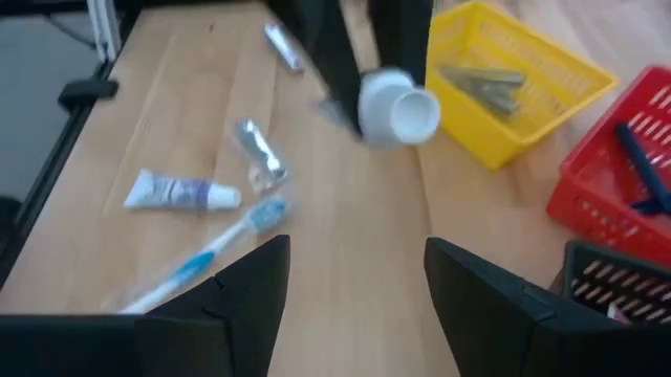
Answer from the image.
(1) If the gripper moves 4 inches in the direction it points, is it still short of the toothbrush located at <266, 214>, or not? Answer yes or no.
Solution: yes
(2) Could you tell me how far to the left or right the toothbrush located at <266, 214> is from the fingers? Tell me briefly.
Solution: From here, 2.5 inches left.
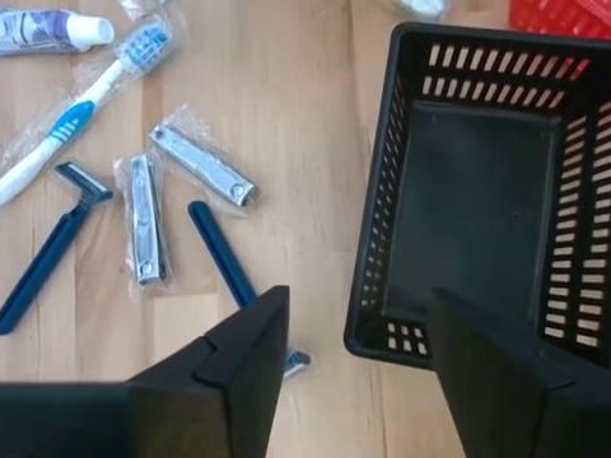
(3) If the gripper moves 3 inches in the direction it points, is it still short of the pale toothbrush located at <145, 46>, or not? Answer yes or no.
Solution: yes
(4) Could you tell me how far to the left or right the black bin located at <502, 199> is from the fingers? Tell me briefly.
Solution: From here, 3.4 inches right.
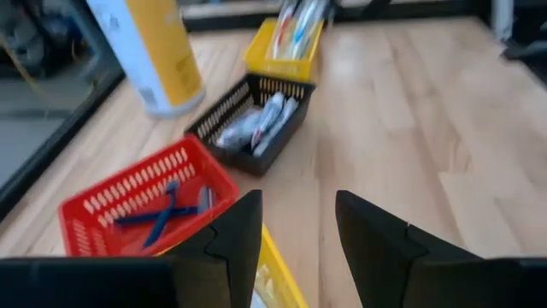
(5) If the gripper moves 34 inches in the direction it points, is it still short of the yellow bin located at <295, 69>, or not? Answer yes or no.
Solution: no
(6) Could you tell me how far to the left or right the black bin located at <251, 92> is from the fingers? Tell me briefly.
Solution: From here, 1.9 inches left.
